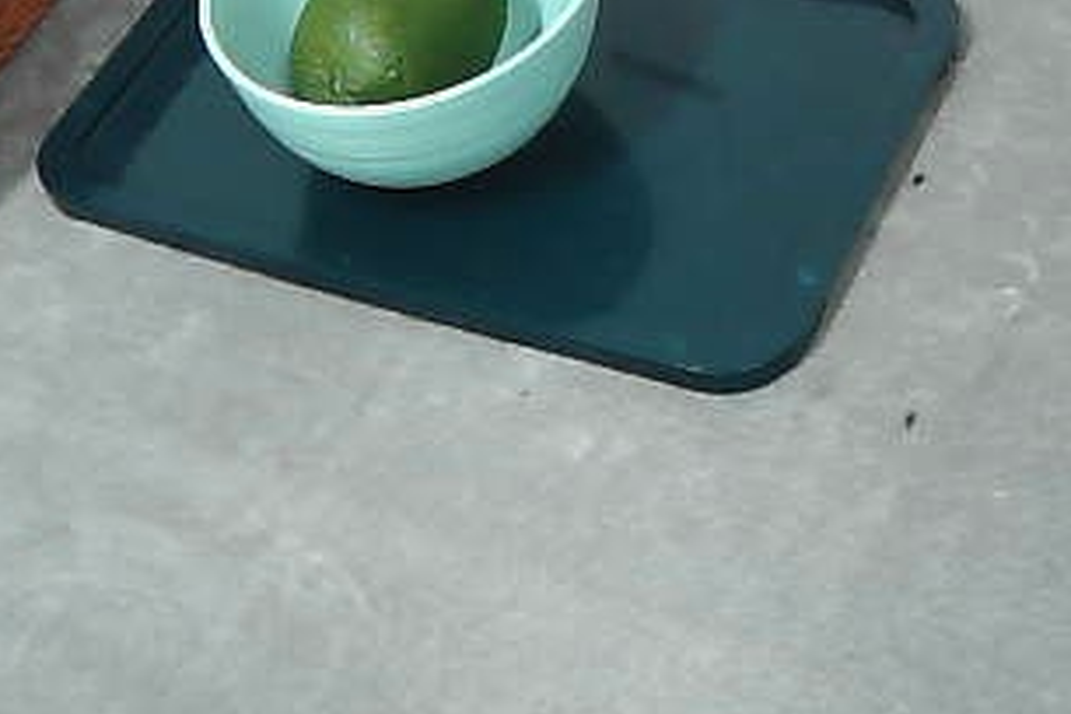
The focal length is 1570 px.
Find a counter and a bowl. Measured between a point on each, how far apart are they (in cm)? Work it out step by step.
Counter: pixel (337, 628), depth ~ 41.2 cm
Bowl: pixel (446, 134), depth ~ 43.5 cm
Offset across the image ~ 13.8 cm
Depth offset = 43.5 - 41.2 = 2.3 cm
Straight-line distance = sqrt(offset across the image**2 + depth offset**2) = sqrt(13.8**2 + 2.3**2) = 14.0 cm
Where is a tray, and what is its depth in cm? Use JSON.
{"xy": [757, 208], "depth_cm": 45.4}
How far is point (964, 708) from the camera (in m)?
0.365
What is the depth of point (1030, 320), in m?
0.419
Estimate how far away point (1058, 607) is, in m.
0.374
